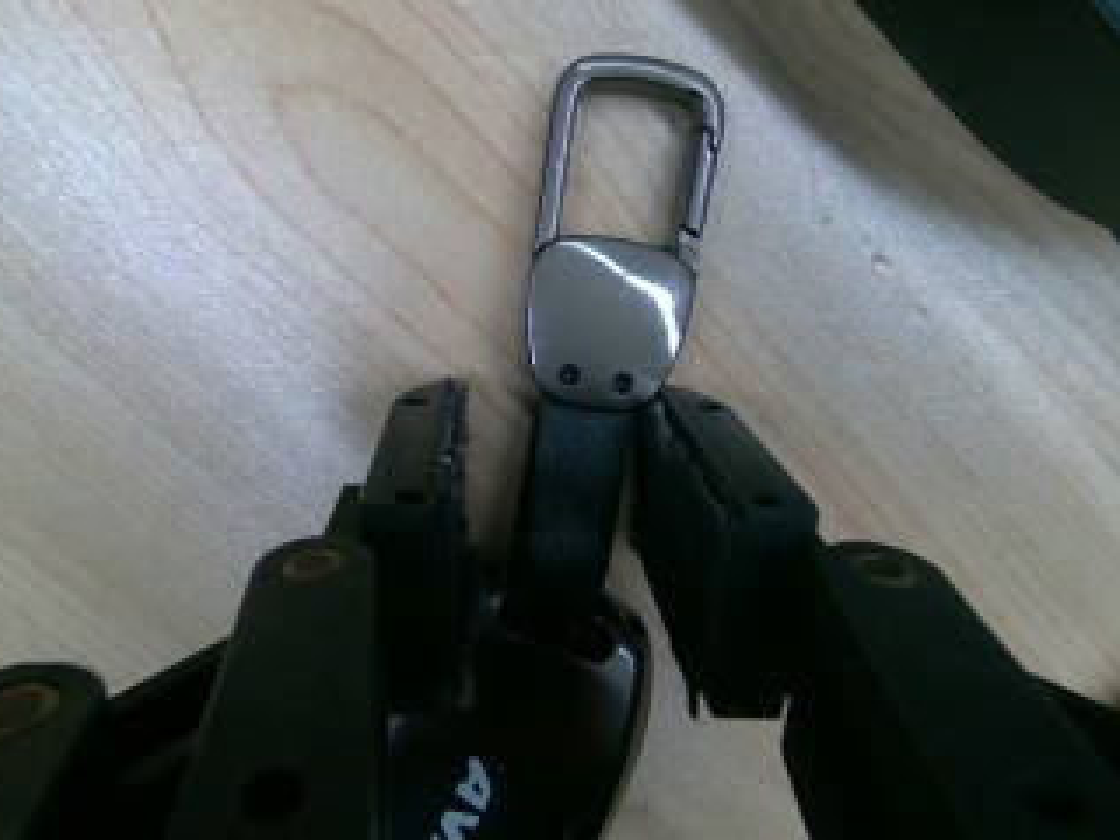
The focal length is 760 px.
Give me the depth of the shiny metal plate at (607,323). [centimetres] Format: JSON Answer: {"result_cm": 8.5}
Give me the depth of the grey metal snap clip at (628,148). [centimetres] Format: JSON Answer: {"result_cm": 9.8}
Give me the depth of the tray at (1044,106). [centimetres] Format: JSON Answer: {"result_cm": 8.3}
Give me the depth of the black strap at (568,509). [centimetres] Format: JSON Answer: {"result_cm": 8.8}
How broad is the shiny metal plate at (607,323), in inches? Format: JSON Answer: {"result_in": 0.7}
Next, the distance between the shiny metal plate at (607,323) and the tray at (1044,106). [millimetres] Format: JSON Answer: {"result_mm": 53}
